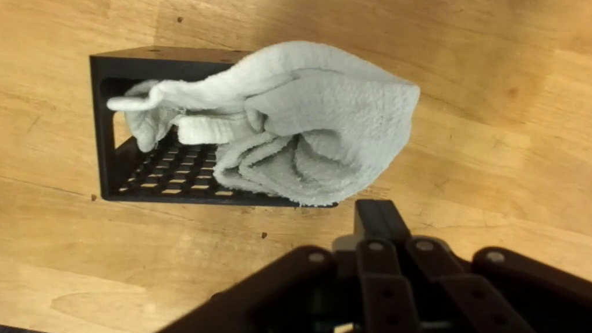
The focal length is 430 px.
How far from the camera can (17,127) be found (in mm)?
351

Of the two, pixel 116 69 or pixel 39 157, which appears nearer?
pixel 116 69

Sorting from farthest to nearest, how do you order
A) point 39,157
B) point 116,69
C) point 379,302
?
point 39,157
point 116,69
point 379,302

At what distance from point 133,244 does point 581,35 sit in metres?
0.431

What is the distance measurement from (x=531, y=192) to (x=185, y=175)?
0.321 metres

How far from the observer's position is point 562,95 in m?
0.375

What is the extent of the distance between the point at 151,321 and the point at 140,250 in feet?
0.254

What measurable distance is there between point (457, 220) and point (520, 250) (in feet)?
0.250

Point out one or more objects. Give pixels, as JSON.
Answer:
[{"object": "white towel", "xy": [332, 108]}]

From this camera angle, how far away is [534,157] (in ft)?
1.283

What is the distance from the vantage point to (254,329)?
90mm

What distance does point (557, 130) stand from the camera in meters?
0.384

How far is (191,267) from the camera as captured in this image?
0.400 metres

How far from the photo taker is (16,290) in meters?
0.394

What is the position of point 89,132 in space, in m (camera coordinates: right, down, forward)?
(-0.171, -0.028, 0.356)

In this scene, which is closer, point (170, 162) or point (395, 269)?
point (395, 269)

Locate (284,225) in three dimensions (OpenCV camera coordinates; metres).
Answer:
(-0.011, 0.054, 0.394)

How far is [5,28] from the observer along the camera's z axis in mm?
328
